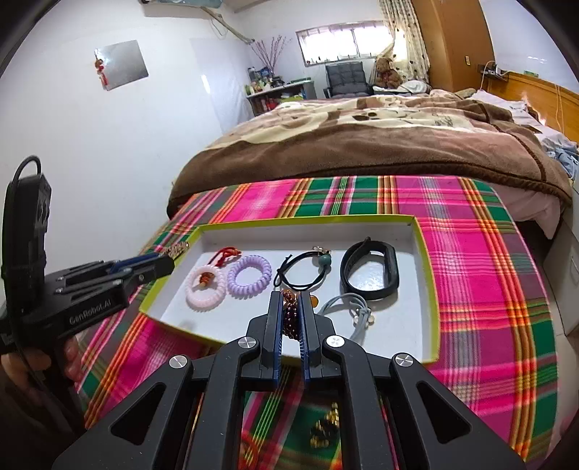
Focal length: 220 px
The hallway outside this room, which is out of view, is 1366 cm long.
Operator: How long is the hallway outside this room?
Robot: 1366 cm
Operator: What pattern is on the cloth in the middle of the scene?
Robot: A colourful plaid
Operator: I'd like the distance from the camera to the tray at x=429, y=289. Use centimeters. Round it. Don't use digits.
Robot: fifteen centimetres
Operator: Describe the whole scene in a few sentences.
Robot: A white tray with a lime-green rim sits on a bright plaid cloth, holding several loops and bands in pink, lavender, black and grey. Black gripper parts reach in from the bottom, and a hand holds a black device at the left. Behind the tray are a brown and tan blanket, a window and a dark chair.
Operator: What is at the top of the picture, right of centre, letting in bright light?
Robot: A window
